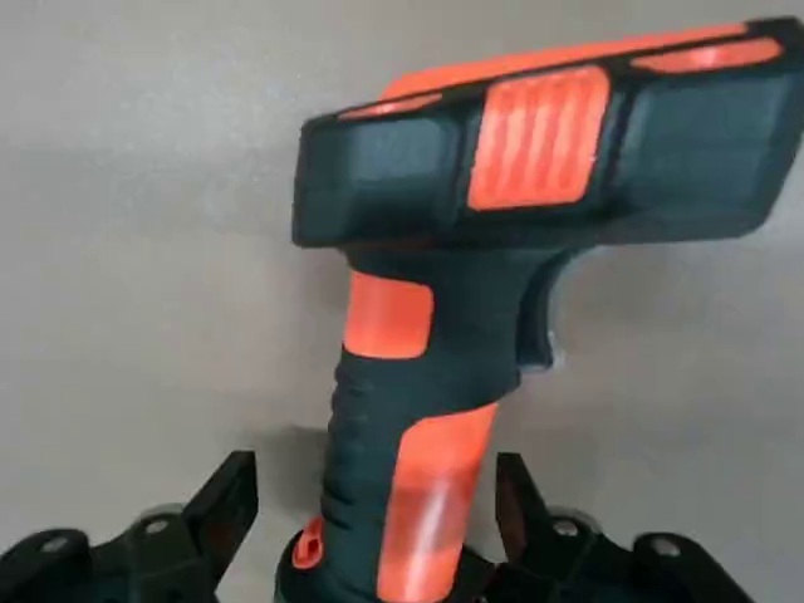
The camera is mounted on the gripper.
<question>Lining up with the orange-and-black scanner near [459, 189] — what's the left/right and up/down move for the gripper?</question>
<answer>19 mm to the right / 81 mm up</answer>
